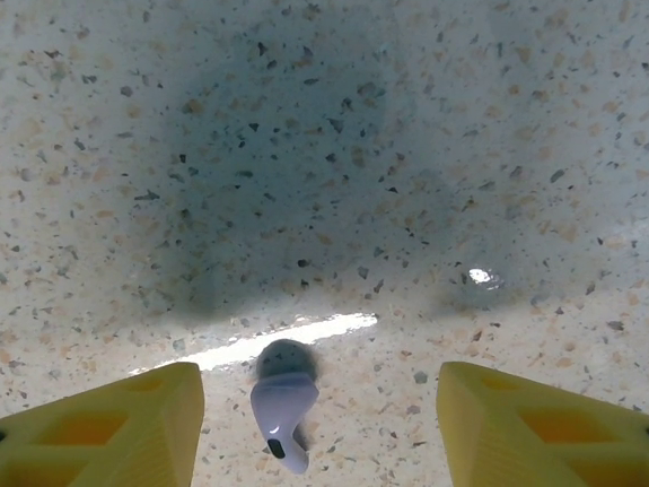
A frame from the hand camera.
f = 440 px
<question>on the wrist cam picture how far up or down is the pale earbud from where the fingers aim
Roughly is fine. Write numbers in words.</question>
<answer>Down one centimetre.</answer>
